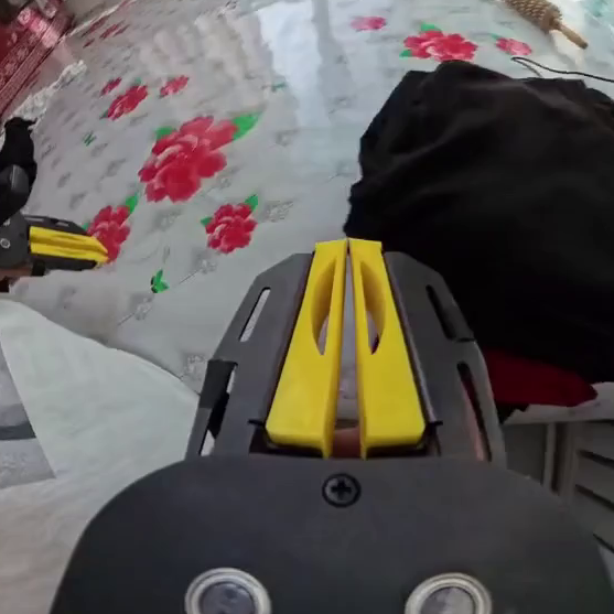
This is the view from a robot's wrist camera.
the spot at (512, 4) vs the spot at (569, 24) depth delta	101 mm
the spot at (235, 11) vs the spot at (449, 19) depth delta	207 mm
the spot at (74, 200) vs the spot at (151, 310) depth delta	134 mm
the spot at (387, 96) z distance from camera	475 mm
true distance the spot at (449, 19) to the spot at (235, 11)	708 mm
